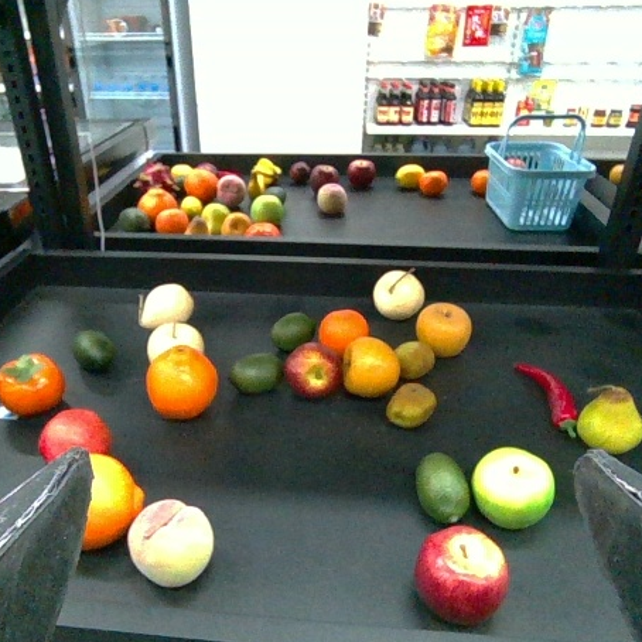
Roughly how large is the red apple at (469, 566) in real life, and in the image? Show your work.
Actual span: about 8.1 cm
Opposite edges: (429, 607), (494, 542)
Span in the image = sqrt((494 - 429)^2 + (607 - 542)^2) = 92 px
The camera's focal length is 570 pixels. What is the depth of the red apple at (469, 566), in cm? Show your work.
Depth = focal length * actual span / span in the image = 570 * 8.1 / 92 = 50.2 cm
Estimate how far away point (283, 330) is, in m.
0.91
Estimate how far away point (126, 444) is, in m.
0.72
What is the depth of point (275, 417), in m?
0.77
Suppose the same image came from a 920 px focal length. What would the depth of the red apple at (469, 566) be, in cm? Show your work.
Depth = focal length * actual span / span in the image = 920 * 8.1 / 92 = 81.0 cm
